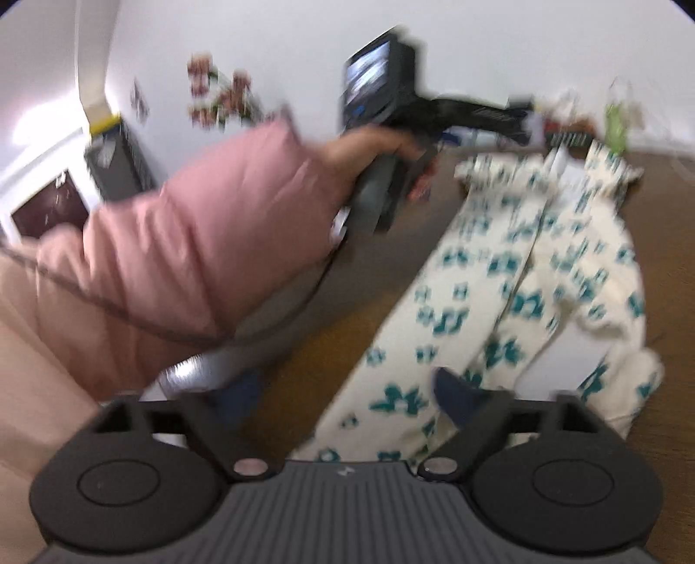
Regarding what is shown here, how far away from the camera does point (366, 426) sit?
187mm

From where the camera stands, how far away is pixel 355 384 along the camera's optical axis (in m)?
0.216

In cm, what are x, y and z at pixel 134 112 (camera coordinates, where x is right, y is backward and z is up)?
(-184.2, -199.9, 157.0)

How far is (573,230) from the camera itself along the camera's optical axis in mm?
258

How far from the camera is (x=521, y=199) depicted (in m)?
0.335

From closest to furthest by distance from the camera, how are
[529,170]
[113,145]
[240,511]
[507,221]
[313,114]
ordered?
[240,511], [507,221], [529,170], [313,114], [113,145]

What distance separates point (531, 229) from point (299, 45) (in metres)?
0.964

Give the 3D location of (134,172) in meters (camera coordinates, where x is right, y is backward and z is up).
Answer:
(-2.211, -2.628, 1.259)

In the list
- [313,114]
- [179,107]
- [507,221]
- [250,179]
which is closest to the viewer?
[250,179]

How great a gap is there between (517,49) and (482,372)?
68.1 centimetres

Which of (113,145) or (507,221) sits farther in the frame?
(113,145)

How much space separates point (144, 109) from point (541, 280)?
110.09 inches

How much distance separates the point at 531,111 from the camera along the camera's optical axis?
0.503 m

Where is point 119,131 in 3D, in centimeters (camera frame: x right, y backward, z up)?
(-236.4, -238.7, 168.1)

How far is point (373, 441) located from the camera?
176mm

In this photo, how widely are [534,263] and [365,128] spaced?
0.190m

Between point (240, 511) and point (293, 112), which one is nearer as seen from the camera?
point (240, 511)

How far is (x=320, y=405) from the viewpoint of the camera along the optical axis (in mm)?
233

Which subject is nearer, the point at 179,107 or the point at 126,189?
the point at 179,107

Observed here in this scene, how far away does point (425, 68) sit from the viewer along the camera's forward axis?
63.9 centimetres

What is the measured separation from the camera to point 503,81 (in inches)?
21.23

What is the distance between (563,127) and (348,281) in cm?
52.5

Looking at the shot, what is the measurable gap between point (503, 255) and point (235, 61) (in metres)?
1.318
